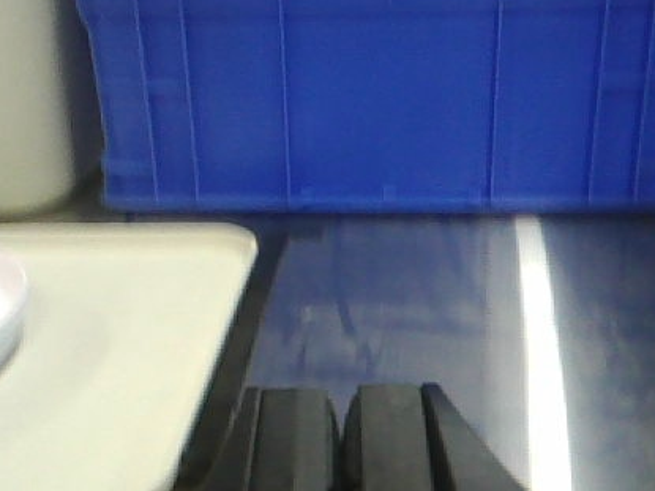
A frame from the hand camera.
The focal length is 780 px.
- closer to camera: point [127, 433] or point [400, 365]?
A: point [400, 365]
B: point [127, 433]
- B: point [127, 433]
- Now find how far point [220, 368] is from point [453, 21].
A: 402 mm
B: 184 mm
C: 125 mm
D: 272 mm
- D: 272 mm
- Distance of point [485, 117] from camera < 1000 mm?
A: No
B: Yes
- B: Yes
